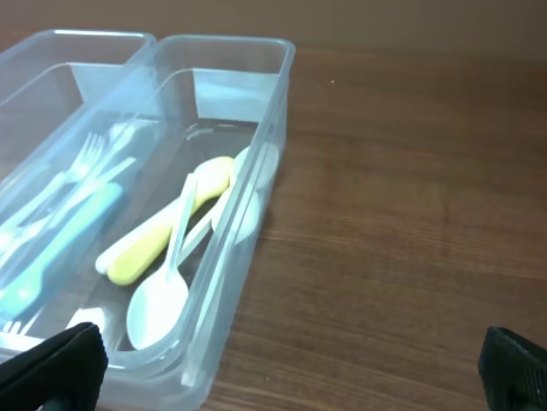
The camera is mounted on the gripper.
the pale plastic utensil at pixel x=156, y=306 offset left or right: 3.6 inches left
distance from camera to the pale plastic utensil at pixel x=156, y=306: 10.2 inches
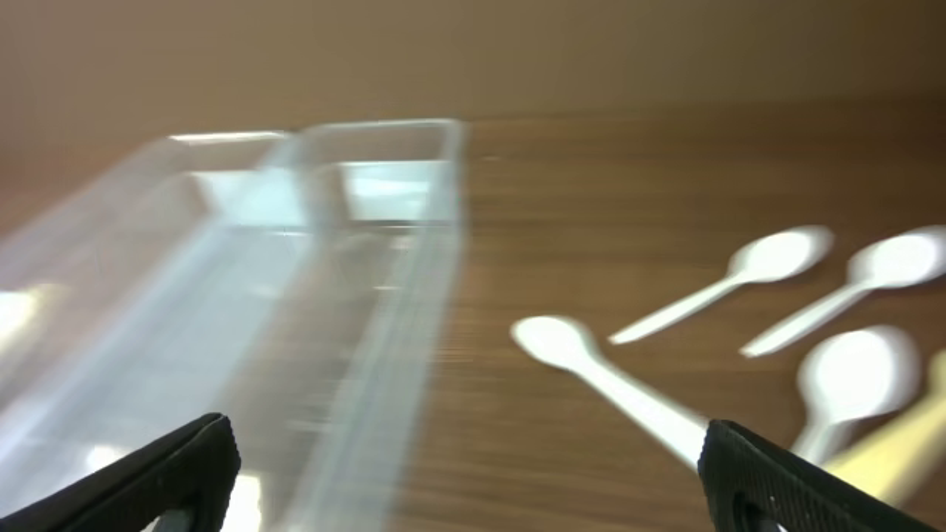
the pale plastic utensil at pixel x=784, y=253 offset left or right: 8.9 inches right
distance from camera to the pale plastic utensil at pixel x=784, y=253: 13.5 inches
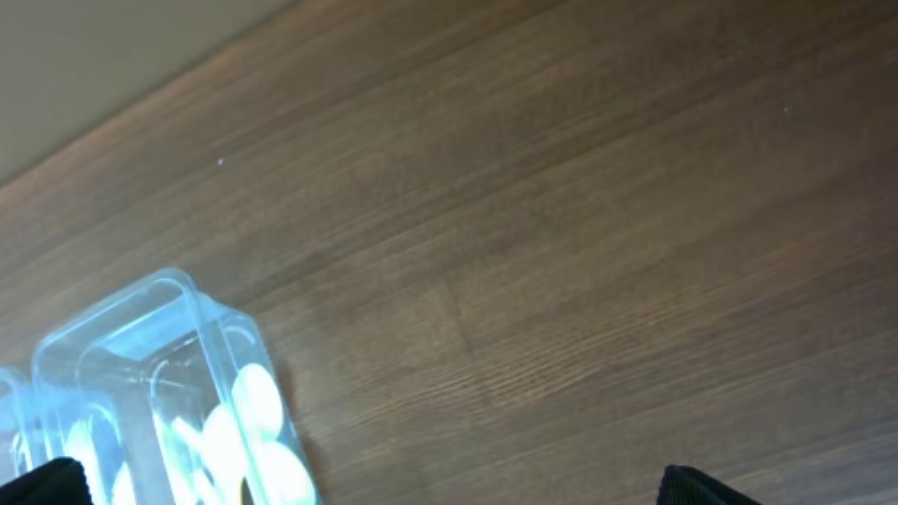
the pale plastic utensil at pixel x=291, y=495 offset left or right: 2.3 inches left
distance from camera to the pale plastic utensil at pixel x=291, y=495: 16.1 inches
